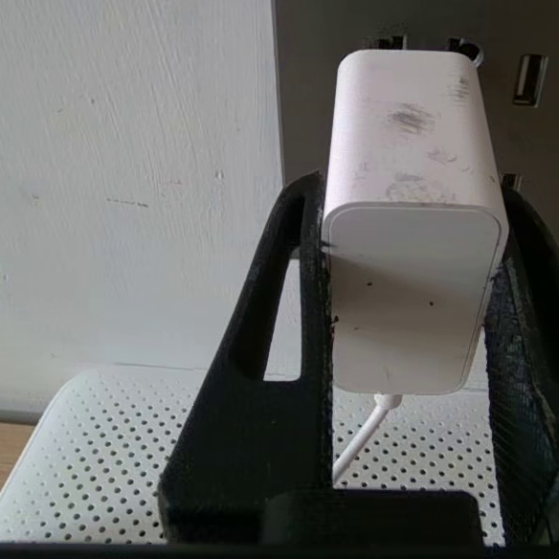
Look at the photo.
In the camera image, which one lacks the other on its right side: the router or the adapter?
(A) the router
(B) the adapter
(B) the adapter
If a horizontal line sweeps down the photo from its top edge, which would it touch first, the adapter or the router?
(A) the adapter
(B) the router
(A) the adapter
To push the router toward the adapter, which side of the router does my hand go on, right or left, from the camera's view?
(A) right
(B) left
(B) left
